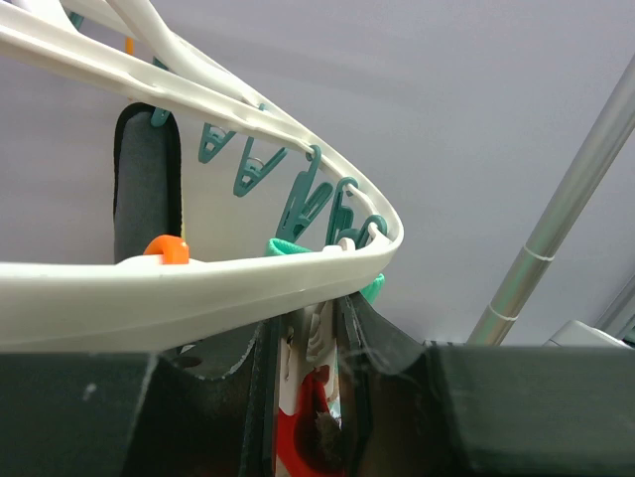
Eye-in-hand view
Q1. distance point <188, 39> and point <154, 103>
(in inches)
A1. 9.8in

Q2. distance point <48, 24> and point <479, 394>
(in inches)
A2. 6.8in

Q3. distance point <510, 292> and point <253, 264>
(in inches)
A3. 10.4in

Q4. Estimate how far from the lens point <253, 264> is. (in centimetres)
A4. 9.3cm

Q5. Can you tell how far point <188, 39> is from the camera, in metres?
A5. 0.381m

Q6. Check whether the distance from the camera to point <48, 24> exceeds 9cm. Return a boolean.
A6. true

